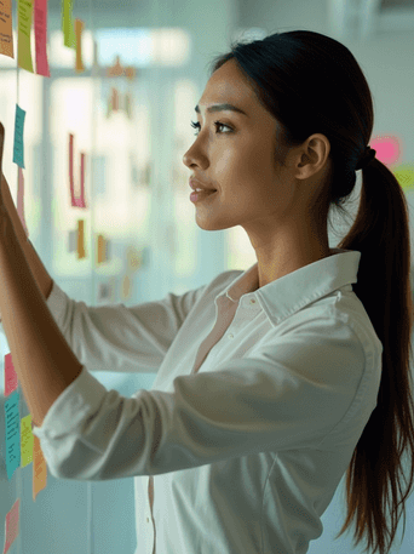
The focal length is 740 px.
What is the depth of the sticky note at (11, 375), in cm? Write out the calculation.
Endpoints: (9, 353), (8, 395)
Physical size ≈ 6.3 cm
Apparent size = √((9 − 8)² + (395 − 353)²) = 42 px
Distance from the camera = focal length × physical size / apparent size = 740 × 6.3 / 42 = 111.0 cm
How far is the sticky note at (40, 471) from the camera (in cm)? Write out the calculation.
Endpoints: (36, 435), (35, 500)
Physical size ≈ 12.1 cm
Apparent size = √((36 − 35)² + (500 − 435)²) = 65 px
Distance from the camera = focal length × physical size / apparent size = 740 × 12.1 / 65 = 137.8 cm
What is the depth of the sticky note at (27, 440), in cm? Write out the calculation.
Endpoints: (26, 415), (27, 465)
Physical size ≈ 8.5 cm
Apparent size = √((27 − 26)² + (465 − 415)²) = 50 px
Distance from the camera = focal length × physical size / apparent size = 740 × 8.5 / 50 = 125.8 cm
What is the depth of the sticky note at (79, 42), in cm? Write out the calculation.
Endpoints: (78, 19), (79, 72)
Physical size ≈ 11.8 cm
Apparent size = √((79 − 78)² + (72 − 19)²) = 53 px
Distance from the camera = focal length × physical size / apparent size = 740 × 11.8 / 53 = 164.8 cm
